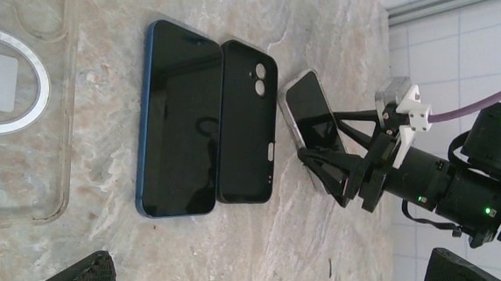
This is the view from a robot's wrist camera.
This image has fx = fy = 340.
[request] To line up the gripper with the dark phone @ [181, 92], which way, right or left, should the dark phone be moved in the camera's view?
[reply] right
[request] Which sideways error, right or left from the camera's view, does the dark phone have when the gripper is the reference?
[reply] left
